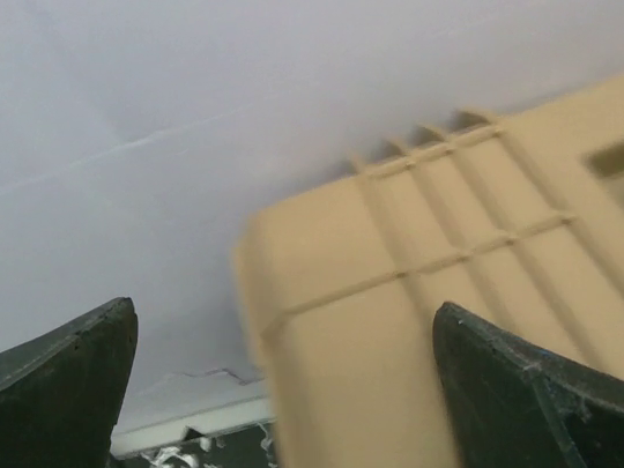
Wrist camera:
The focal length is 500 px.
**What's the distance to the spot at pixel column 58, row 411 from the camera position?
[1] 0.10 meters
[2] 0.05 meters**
1

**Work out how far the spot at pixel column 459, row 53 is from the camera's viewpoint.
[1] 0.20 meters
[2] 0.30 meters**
1

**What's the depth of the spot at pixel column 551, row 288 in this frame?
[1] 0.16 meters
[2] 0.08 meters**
1

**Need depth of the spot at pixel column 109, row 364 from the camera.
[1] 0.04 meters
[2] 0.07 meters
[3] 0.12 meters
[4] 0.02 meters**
3

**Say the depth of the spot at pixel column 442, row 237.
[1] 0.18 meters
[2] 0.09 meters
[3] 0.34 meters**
1

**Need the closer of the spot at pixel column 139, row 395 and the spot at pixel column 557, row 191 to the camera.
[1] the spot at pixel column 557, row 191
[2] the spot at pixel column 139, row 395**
1

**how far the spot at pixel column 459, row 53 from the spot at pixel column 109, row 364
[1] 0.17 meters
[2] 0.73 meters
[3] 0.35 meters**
1

